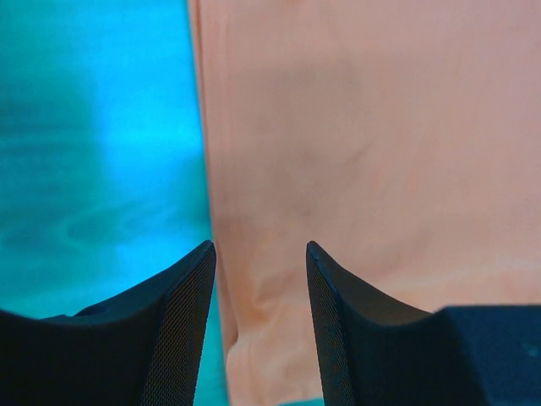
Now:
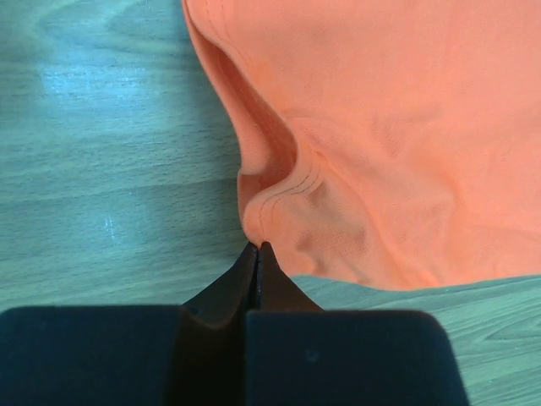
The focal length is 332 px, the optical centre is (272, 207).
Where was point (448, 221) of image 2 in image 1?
hidden
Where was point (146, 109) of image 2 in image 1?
hidden
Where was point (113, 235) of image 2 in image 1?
hidden
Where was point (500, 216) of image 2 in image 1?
hidden
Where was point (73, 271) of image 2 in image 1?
hidden
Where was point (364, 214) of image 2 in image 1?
hidden
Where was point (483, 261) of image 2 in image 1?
hidden
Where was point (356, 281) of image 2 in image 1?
hidden
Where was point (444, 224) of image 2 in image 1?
hidden
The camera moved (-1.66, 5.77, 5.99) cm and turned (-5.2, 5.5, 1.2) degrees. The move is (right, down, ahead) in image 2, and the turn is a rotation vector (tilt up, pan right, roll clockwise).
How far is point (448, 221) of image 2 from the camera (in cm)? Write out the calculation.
In image 1: hidden, so can't triangulate
Estimated depth ≈ 18.1 cm
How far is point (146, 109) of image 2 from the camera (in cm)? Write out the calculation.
In image 1: hidden, so can't triangulate
Estimated depth ≈ 13.7 cm
